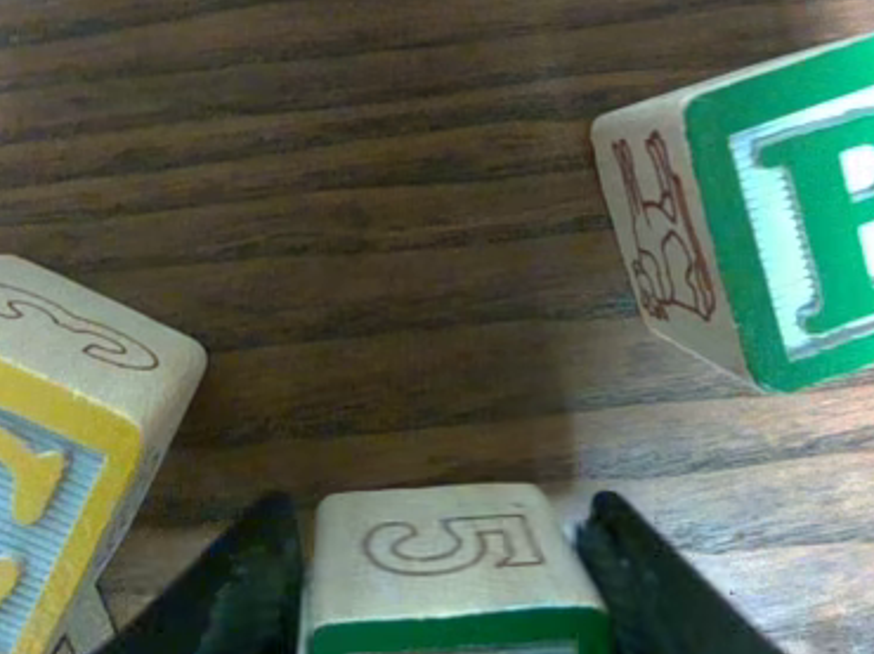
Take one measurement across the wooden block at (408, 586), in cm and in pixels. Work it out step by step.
True span ≈ 2.9 cm
Edges: (303, 586), (594, 586)
Span in the image = 594 − 303 = 291 px
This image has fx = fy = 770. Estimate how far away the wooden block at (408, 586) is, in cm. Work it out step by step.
Depth = focal length × true span / span in the image = 770 × 2.9 / 291 = 7.7 cm
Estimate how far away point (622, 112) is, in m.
0.09
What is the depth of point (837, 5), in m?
0.10
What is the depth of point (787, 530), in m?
0.11
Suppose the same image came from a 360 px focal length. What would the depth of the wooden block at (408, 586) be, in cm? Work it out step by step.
Depth = focal length × true span / span in the image = 360 × 2.9 / 291 = 3.6 cm
